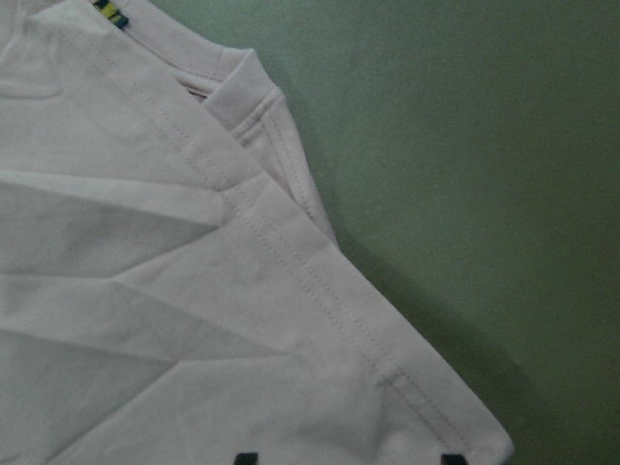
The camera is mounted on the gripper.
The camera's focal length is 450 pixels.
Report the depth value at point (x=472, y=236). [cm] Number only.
17.2
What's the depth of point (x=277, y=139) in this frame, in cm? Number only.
17.9
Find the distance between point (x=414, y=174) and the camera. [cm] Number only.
17.6
